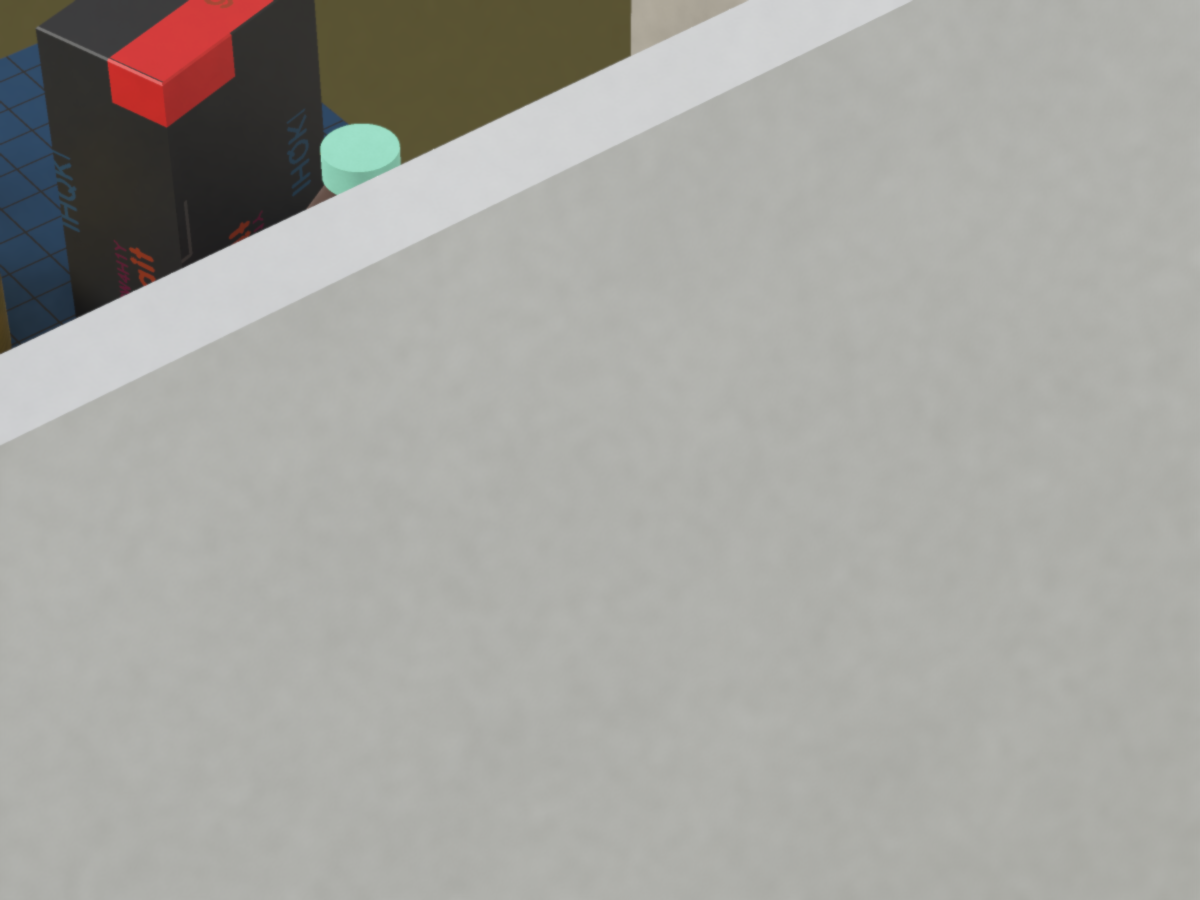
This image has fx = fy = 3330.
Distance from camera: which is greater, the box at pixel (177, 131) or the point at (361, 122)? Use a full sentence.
Of the box at pixel (177, 131) and the point at (361, 122), the camera is farther from the point at (361, 122).
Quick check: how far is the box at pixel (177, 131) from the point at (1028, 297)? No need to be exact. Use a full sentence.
From the box at pixel (177, 131) to the point at (1028, 297) it is 0.6 m.
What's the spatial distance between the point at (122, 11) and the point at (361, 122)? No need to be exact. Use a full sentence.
The actual distance between the point at (122, 11) and the point at (361, 122) is close to 1.4 m.
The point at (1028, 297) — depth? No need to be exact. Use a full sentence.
From the look of it, the point at (1028, 297) is 0.7 m from the camera.
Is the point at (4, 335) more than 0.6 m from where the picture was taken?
yes
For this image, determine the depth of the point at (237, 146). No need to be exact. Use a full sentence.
The point at (237, 146) has a depth from the camera of 1.3 m.
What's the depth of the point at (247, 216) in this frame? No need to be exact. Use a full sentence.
The point at (247, 216) lies at roughly 1.4 m from the camera.
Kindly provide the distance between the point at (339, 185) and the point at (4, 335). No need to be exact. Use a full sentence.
The point at (4, 335) lies at a distance from the point at (339, 185) of about 0.2 m.
